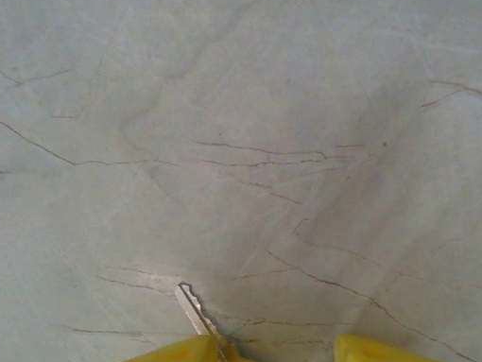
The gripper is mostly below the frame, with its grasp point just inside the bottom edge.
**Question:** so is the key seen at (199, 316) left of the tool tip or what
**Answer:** yes

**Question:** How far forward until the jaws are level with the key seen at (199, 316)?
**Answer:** about 10 mm

